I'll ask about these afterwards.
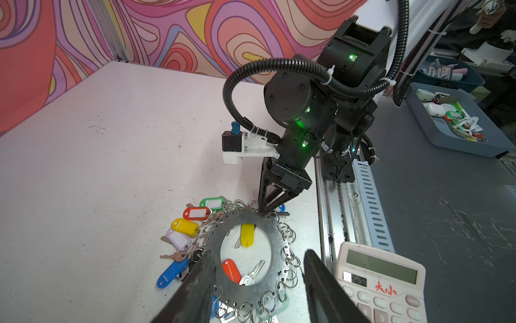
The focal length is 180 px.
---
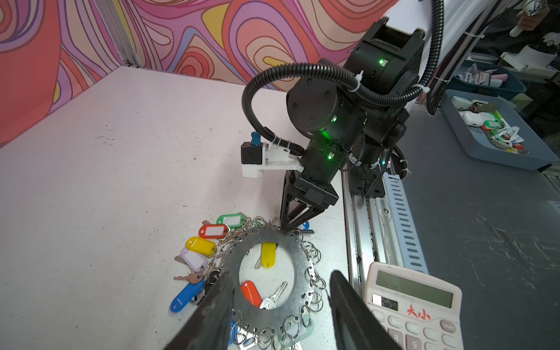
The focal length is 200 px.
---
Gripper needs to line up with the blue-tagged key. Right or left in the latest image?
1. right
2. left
2
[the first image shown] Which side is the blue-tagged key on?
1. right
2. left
2
